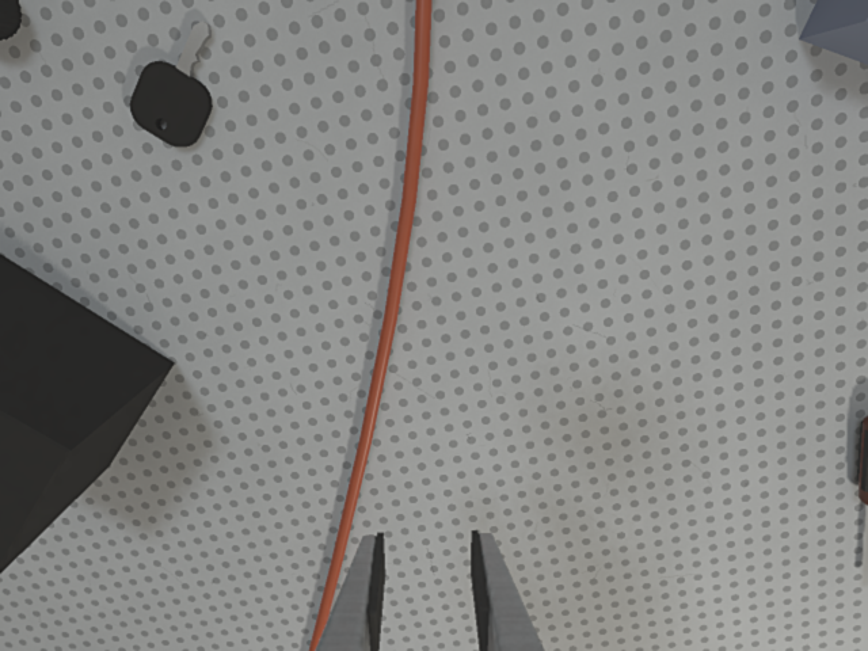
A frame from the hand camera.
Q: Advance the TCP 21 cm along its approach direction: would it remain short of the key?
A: nope
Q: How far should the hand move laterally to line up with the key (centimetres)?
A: 8.9 cm to the left
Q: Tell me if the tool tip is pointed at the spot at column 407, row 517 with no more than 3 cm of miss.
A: nope
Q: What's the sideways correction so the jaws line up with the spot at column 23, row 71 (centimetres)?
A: 14.5 cm to the left
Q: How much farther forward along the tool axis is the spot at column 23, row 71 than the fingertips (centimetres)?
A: 11.2 cm
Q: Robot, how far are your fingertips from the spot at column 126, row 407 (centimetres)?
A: 13.4 cm
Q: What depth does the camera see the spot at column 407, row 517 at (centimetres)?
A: 25.8 cm
